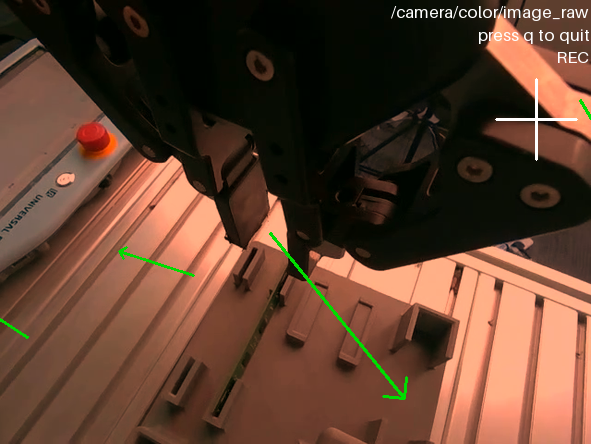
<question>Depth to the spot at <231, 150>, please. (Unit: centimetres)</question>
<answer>The photo places the spot at <231, 150> at a depth of 12.1cm.</answer>
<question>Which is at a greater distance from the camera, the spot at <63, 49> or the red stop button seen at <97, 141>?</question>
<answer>Of the two, the spot at <63, 49> and the red stop button seen at <97, 141>, the farther is the red stop button seen at <97, 141>.</answer>
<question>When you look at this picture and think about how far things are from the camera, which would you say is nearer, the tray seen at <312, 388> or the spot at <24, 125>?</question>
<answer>Of the two, the tray seen at <312, 388> and the spot at <24, 125>, the one nearest the camera is the tray seen at <312, 388>.</answer>
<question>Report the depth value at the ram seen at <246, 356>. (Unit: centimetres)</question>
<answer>In this image, the depth of the ram seen at <246, 356> is roughly 30.5cm.</answer>
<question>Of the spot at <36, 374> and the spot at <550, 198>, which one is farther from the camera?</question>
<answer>For the spot at <550, 198> versus the spot at <36, 374>, the deeper object is the spot at <36, 374>.</answer>
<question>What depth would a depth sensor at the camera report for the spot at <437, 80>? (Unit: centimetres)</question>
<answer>By my estimate, the spot at <437, 80> is 6.1cm from the camera.</answer>
